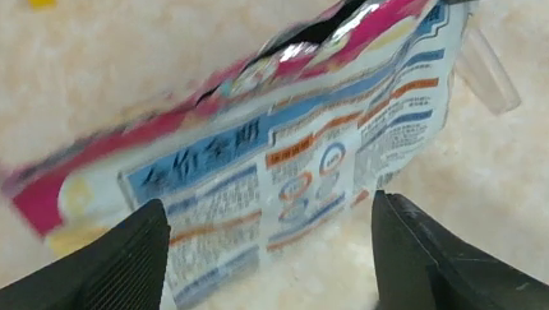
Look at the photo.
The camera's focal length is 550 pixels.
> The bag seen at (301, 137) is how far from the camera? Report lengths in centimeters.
30.6
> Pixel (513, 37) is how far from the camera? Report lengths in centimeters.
65.3
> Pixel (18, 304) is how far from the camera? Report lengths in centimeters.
7.9
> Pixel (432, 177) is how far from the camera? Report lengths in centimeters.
57.9
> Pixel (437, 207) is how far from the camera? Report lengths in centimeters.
56.9
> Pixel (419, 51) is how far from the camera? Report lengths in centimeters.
33.7
